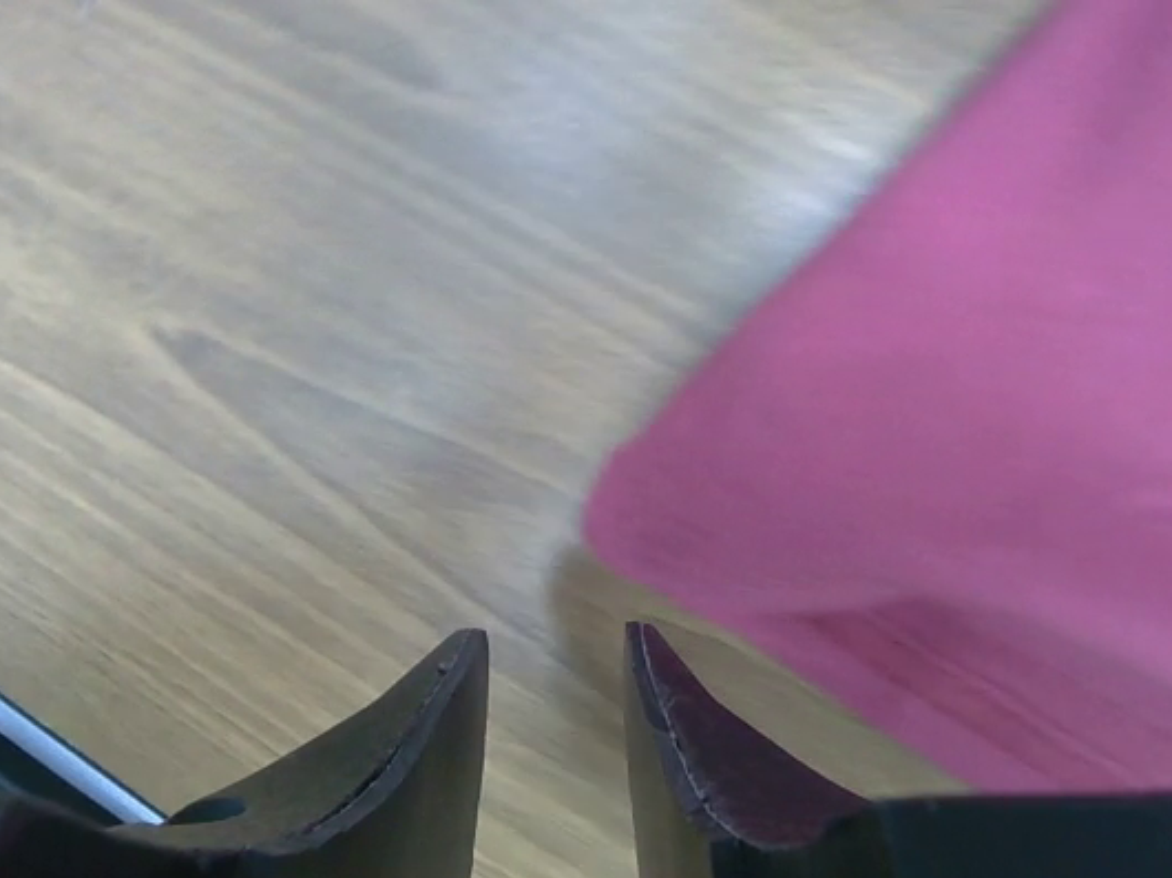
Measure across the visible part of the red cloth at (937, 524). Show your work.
Actual span ≈ 11.1 cm
Edge pixels: (937, 131), (937, 759)
Span in pixels = 759 - 131 = 628 px
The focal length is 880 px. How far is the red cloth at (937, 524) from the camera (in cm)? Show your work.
Distance = focal length · actual span / span in pixels = 880 · 11.1 / 628 = 15.6 cm
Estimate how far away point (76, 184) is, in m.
0.185
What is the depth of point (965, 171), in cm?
14.3
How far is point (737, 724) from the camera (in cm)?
9.9
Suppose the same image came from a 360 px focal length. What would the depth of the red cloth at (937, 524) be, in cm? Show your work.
Distance = focal length · actual span / span in pixels = 360 · 11.1 / 628 = 6.4 cm
